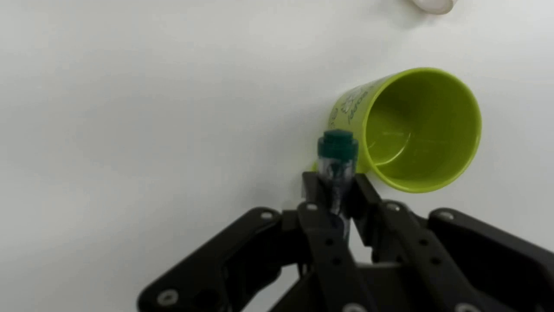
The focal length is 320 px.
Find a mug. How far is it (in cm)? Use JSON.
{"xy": [426, 130], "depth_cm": 27.6}
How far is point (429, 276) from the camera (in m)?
0.082
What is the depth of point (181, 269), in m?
0.092
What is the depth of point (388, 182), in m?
0.224
